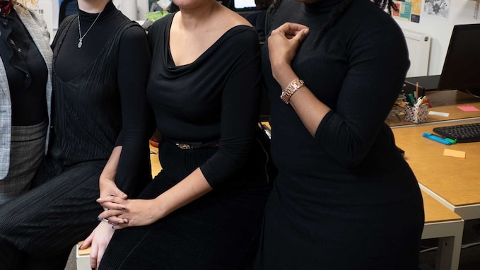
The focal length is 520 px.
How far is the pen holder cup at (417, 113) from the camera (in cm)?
265.0
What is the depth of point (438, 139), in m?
2.420
